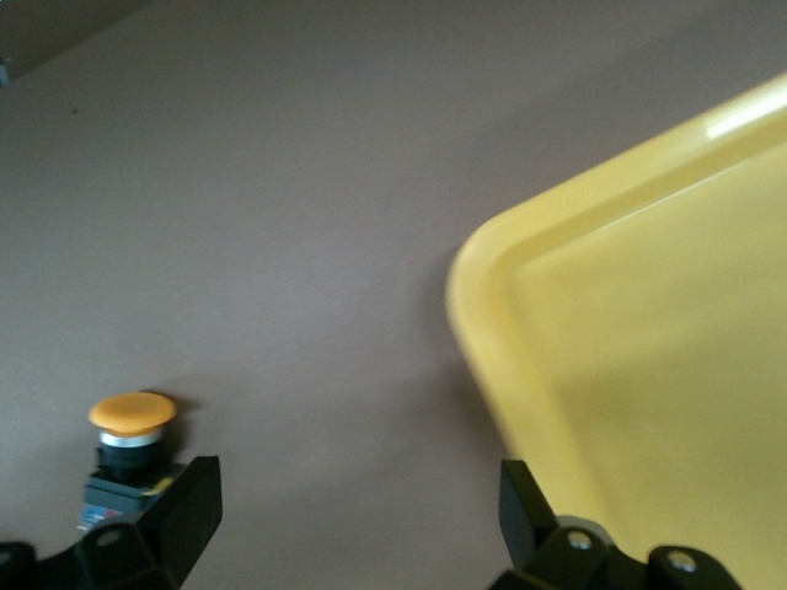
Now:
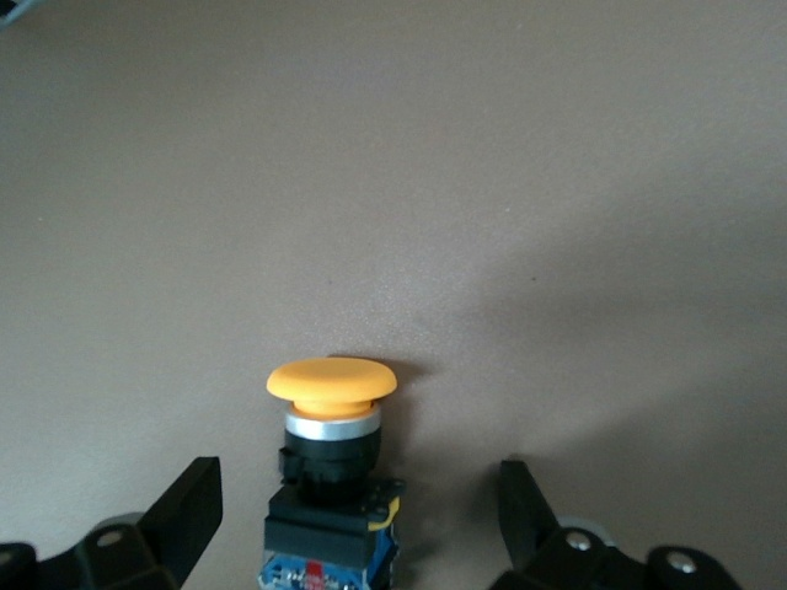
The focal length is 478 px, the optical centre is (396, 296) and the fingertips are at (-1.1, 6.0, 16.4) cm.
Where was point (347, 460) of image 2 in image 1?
[137, 457]
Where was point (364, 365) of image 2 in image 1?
[157, 402]
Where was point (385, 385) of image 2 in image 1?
[167, 415]
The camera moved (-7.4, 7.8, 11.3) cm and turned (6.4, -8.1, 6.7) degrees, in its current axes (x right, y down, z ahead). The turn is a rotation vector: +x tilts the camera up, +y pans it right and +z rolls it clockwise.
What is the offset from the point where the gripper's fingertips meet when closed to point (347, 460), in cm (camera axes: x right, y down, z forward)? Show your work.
In image 1: (137, 457)
Lens distortion: small
With the camera's turn undone = (137, 457) rotated by (-6.4, 8.1, -6.7) degrees = (232, 532)
Parallax in x = 232 − 347 = -115 px
Pixels from centre = 232 − 396 = -164 px
Depth = (focal length × move right − pixels from centre × move ahead) / parallax = (478 × (-7.4) − (-164) × 11.3) / (-115) = (-3537.2 − (-1853.2)) / (-115) = -1684 / (-115) = 14.6 cm
Right of the camera = (x − centre x) × depth / focal length = (347 − 396) × 14.6 / 478 = -1.5 cm
Down from the camera = (y − centre y) × depth / focal length = (460 − 296) × 14.6 / 478 = 5.0 cm
Offset = (right, down, depth) − fingertips = (-1.5, 5.0, 14.6) − (-1.1, 6.0, 16.4) = (-0.4, -1.0, -1.8) cm
Is that point where the fingertips would close? maybe
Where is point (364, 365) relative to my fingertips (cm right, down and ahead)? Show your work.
In image 1: (157, 402)
Lens distortion: small
With the camera's turn undone = (157, 402) rotated by (-6.4, 8.1, -6.7) degrees = (246, 475)
Parallax in x = 246 − 364 = -118 px
Pixels from centre = 246 − 396 = -150 px
Depth = (focal length × move right − pixels from centre × move ahead) / parallax = (478 × (-7.4) − (-150) × 11.3) / (-118) = (-3537.2 − (-1695)) / (-118) = -1842.2 / (-118) = 15.6 cm
Right of the camera = (x − centre x) × depth / focal length = (364 − 396) × 15.6 / 478 = -1.0 cm
Down from the camera = (y − centre y) × depth / focal length = (365 − 296) × 15.6 / 478 = 2.3 cm
Offset = (right, down, depth) − fingertips = (-1.0, 2.3, 15.6) − (-1.1, 6.0, 16.4) = (0.1, -3.7, -0.8) cm
Is that point where the fingertips would close? no
